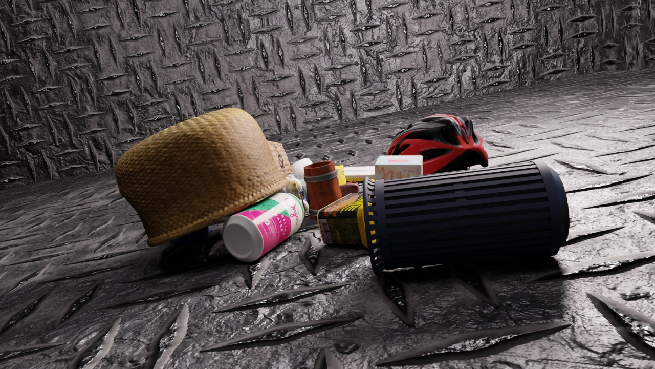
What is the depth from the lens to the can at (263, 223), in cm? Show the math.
Edges: (225, 247), (304, 208)
Physical size across the line of sight ≈ 16.5 cm
Size in pixels = √((304 - 225)² + (247 - 208)²) = 88 px
Focal length ≈ 470 px
Distance = focal length × physical size / size in pixels = 470 × 16.5 / 88 = 88.1 cm
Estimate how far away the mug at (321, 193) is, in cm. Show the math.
Edges: (308, 165), (315, 218)
Physical size across the line of sight ≈ 11.8 cm
Size in pixels = √((315 - 308)² + (218 - 165)²) = 53 px
Distance = focal length × physical size / size in pixels = 470 × 11.8 / 53 = 104.6 cm
